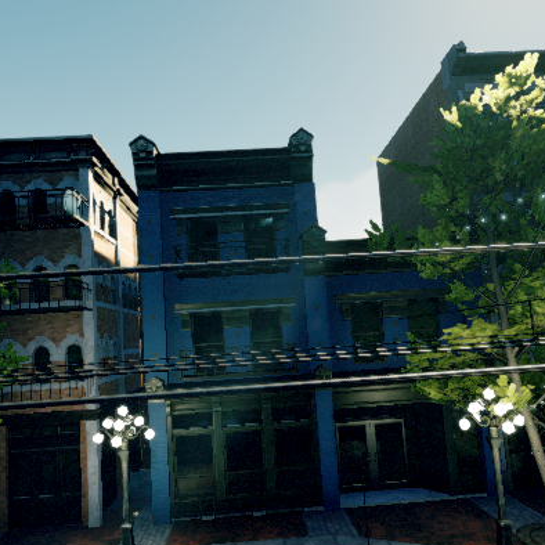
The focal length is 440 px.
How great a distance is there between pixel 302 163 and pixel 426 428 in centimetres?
929

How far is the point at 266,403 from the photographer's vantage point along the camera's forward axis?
43.4ft

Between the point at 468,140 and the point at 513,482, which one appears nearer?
the point at 468,140

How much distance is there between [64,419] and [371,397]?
9389 mm

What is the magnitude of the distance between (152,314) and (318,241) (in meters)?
5.50

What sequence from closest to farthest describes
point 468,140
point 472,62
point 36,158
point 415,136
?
point 468,140, point 36,158, point 472,62, point 415,136

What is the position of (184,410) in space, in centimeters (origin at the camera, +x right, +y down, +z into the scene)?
(-267, 421, 1315)

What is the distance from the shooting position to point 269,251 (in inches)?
561

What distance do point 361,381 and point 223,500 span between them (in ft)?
41.6

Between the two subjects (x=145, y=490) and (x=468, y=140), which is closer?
(x=468, y=140)

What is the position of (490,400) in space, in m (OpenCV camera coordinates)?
(4.90, 2.91, 9.88)

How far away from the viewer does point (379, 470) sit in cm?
1414

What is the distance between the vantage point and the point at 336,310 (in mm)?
13969

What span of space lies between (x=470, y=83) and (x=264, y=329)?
1084cm

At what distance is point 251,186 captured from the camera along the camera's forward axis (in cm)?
1423

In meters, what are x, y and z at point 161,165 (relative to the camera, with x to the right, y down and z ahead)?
(-3.46, -3.27, 13.88)

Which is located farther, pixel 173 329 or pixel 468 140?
pixel 173 329

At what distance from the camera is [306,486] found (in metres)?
13.1

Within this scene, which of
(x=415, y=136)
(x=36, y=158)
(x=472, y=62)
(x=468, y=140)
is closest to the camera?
(x=468, y=140)

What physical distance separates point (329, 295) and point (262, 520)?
22.8 feet

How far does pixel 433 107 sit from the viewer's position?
671 inches

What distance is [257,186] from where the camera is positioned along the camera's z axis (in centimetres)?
1426

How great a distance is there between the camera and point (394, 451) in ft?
46.8
